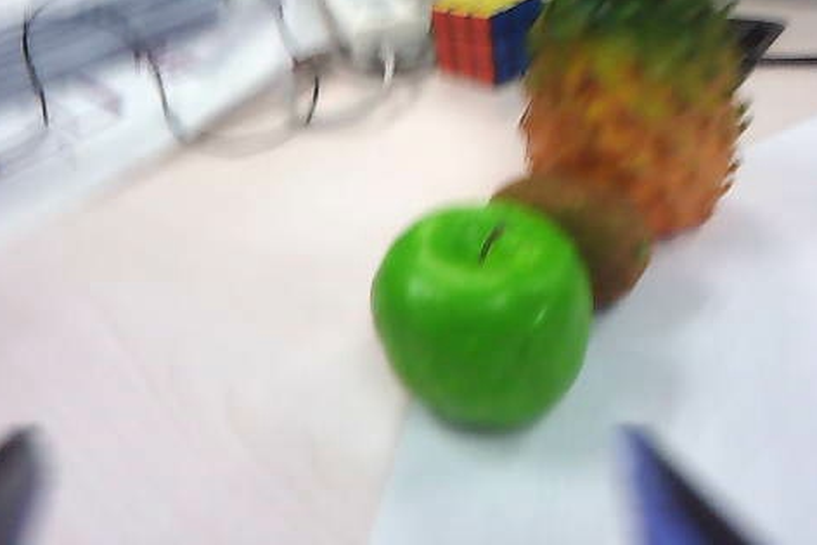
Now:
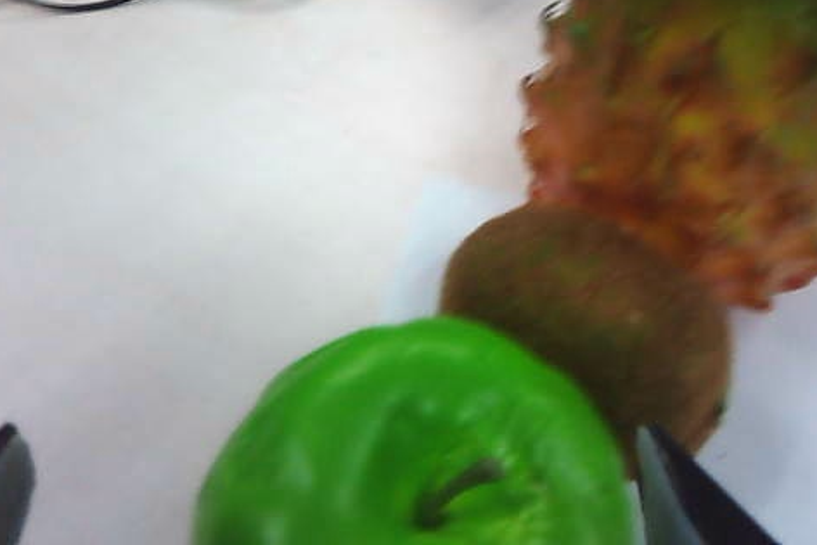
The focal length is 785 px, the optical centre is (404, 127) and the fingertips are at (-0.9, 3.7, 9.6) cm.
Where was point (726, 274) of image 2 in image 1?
[647, 200]
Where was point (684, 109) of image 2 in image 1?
[589, 104]
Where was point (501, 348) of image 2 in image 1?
[508, 205]
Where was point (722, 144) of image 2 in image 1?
[613, 117]
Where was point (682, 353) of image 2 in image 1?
[608, 216]
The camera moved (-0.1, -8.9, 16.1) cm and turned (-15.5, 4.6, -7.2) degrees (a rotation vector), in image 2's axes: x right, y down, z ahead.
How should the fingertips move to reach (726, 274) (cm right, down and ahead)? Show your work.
In image 1: (647, 200)
Lens distortion: small
Without the rotation = (647, 200) rotated by (15.5, -4.6, 7.2) degrees = (583, 13)
Parallax in y = 13 − 274 = -261 px
Pixels from centre = 13 − 127 = -114 px
Depth = (focal length × move down − pixels from centre × move ahead) ÷ parallax = (785 × (-8.9) − (-114) × 16.1) ÷ (-261) = (-6986.5 − (-1835.4)) ÷ (-261) = -5151.1 ÷ (-261) = 19.7 cm
Right of the camera = (x − centre x) × depth ÷ focal length = (726 − 404) × 19.7 ÷ 785 = 8.1 cm
Down from the camera = (y − centre y) × depth ÷ focal length = (274 − 127) × 19.7 ÷ 785 = 3.7 cm
From the fingertips = (right, down, depth) − fingertips = (8.1, 3.7, 19.7) − (-0.9, 3.7, 9.6) = (9.0, 0.0, 10.1) cm
Between the fingers? no
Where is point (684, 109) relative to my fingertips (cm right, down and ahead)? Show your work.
In image 1: (589, 104)
Lens distortion: small
Without the rotation = (589, 104) rotated by (15.5, -4.6, 7.2) degrees = (545, -92)
Parallax in y = -92 − 109 = -201 px
Pixels from centre = -92 − 127 = -219 px
Depth = (focal length × move down − pixels from centre × move ahead) ÷ parallax = (785 × (-8.9) − (-219) × 16.1) ÷ (-201) = (-6986.5 − (-3525.9)) ÷ (-201) = -3460.6 ÷ (-201) = 17.2 cm
Right of the camera = (x − centre x) × depth ÷ focal length = (684 − 404) × 17.2 ÷ 785 = 6.1 cm
Down from the camera = (y − centre y) × depth ÷ focal length = (109 − 127) × 17.2 ÷ 785 = -0.4 cm
From the fingertips = (right, down, depth) − fingertips = (6.1, -0.4, 17.2) − (-0.9, 3.7, 9.6) = (7.0, -4.1, 7.6) cm
Between the fingers? no
